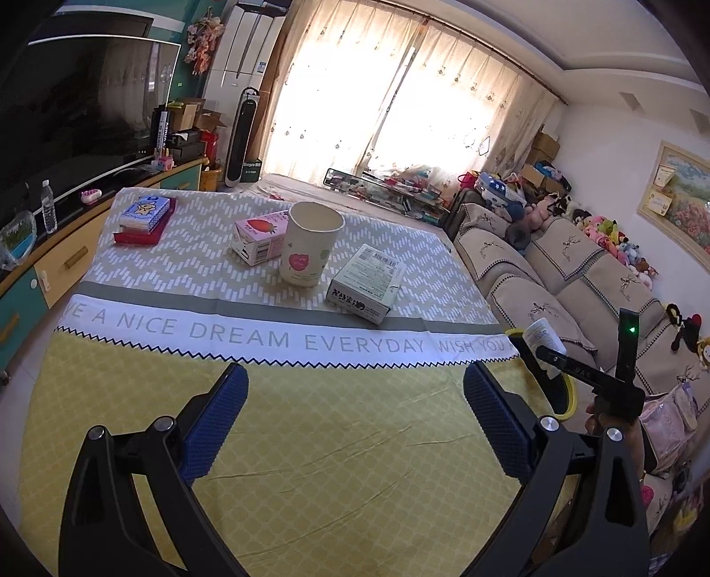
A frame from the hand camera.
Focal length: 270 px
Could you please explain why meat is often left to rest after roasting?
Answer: Resting helps the meat hold on to its juices when it is cut.
closest to cam between the beige sofa near (x=554, y=275) and the paper cup near (x=311, y=249)? Tell me briefly.
Answer: The paper cup is closest.
I want to know how far the beige sofa near (x=554, y=275) is from the paper cup near (x=311, y=249). (in centimeters) Tell me briefly.
Answer: I'd say 211.2 cm.
From this vantage point, how far off is the spot near (x=368, y=284) in centimeters? Tell me briefly.
Answer: Around 31.9 cm.
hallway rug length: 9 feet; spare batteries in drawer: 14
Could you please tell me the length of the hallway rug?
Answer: 9 feet
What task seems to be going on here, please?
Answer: Handling small items with grippers
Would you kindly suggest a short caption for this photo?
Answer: Gripper view of a living room
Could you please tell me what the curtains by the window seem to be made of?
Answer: Thin, light-coloured fabric
